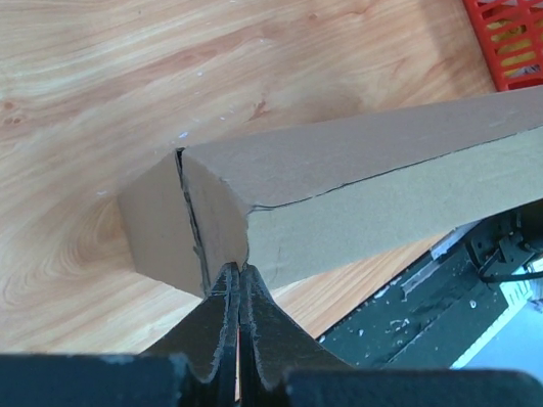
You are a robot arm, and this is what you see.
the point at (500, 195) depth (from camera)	232 mm.
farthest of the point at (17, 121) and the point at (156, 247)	The point at (17, 121).
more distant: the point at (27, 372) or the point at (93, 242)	The point at (93, 242).
